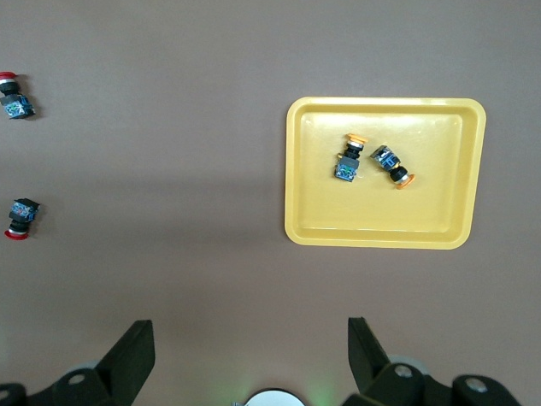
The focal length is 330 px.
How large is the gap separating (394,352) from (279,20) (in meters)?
0.67

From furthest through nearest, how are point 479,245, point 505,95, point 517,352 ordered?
point 517,352 → point 479,245 → point 505,95

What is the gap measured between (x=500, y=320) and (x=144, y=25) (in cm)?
86.8

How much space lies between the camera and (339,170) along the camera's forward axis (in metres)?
0.58

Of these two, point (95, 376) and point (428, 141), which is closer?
point (95, 376)

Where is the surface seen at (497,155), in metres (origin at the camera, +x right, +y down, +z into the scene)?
(0.401, -0.083, 0.575)

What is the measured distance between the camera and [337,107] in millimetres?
569

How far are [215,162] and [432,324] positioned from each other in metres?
0.53

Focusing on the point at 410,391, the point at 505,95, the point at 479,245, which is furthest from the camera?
the point at 479,245

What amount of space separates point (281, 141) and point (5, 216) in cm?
58.9

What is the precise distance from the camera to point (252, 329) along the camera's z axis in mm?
689

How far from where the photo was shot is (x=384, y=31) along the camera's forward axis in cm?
54.8

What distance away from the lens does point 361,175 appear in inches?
23.73

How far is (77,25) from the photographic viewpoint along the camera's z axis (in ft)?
1.93

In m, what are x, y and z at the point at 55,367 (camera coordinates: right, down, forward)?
(-0.493, 0.378, 0.753)

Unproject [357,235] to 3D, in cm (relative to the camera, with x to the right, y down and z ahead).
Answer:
(16.3, 6.1, 61.6)

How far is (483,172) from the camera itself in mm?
583

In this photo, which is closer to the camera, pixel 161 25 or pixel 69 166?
pixel 161 25

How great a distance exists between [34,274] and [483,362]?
95.5cm

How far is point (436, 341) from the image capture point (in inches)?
26.01

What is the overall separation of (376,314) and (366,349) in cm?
59.2

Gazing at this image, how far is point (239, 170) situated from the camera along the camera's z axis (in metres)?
0.62

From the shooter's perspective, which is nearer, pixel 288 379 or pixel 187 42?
pixel 187 42
